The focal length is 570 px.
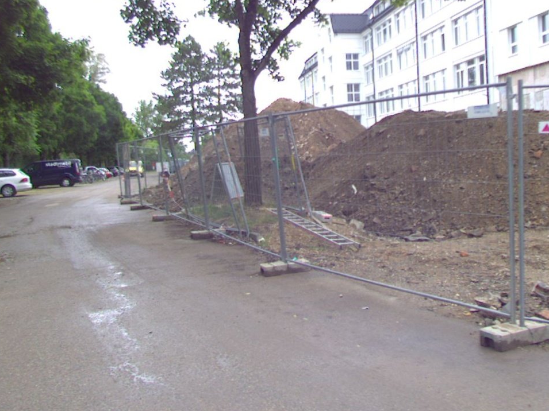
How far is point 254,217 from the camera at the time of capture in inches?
434

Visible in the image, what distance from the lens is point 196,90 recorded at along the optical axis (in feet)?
238

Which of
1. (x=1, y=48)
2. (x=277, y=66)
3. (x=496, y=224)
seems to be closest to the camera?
(x=496, y=224)

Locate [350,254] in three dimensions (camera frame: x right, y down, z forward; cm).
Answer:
(111, 69, 829)

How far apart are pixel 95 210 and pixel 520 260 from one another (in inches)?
533

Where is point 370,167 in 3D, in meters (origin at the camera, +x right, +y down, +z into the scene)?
(2.25, -0.86, 13.22)

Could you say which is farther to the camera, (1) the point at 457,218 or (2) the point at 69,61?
(2) the point at 69,61

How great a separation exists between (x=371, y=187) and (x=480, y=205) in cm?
271

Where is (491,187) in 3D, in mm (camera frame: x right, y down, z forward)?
(4172, -335, 10804)

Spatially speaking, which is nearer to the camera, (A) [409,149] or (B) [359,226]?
(B) [359,226]

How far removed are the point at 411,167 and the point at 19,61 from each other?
15722 mm

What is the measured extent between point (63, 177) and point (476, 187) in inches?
1463

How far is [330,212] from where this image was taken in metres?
12.8

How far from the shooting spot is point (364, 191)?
41.6ft

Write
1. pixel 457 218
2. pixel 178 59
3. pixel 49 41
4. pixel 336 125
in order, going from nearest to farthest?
pixel 457 218, pixel 49 41, pixel 336 125, pixel 178 59

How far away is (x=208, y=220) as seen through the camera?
34.5 feet

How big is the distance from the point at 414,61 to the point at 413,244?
2029 inches

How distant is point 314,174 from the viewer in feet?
51.7

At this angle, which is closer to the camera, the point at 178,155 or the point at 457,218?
the point at 457,218

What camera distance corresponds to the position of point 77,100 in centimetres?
5647

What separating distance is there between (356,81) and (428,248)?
2657 inches

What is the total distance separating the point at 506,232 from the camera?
9.46m

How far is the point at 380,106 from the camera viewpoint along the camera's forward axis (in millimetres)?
68393
